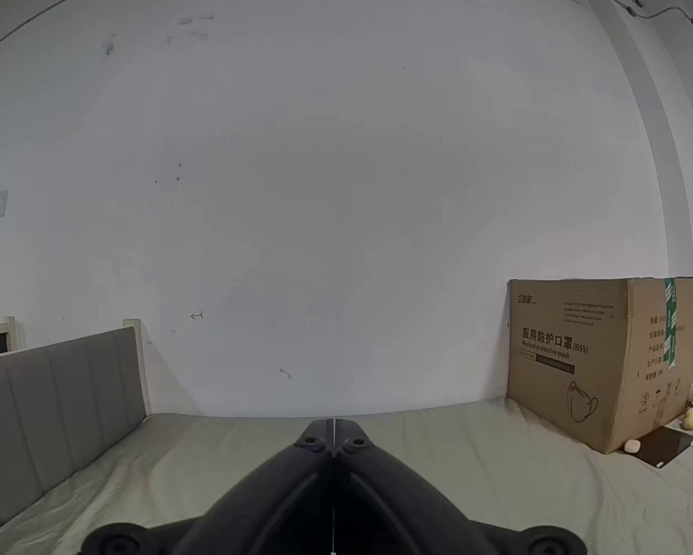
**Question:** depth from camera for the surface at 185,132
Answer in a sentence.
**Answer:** The estimated depth of the surface at 185,132 from the camera is 3.7 ft.

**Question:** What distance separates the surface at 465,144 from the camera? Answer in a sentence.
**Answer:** From the lens, the surface at 465,144 is about 4.0 ft away.

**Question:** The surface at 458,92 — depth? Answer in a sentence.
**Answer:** The range from the camera to the surface at 458,92 is 4.0 ft.

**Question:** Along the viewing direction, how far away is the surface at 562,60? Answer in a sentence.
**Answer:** From where the picture was taken, the surface at 562,60 is about 4.2 ft away.

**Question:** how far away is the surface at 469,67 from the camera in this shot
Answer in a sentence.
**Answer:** The z-distance from the camera to the surface at 469,67 is 4.0 ft.

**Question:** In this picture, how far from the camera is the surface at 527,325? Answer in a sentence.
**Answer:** The range from the camera to the surface at 527,325 is 3.6 ft.

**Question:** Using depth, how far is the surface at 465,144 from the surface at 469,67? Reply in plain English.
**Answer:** Straight-line distance, the surface at 465,144 to the surface at 469,67: 1.5 ft.

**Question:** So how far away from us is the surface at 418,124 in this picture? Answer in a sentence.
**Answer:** Looking through the camera, the surface at 418,124 is about 3.9 ft away.

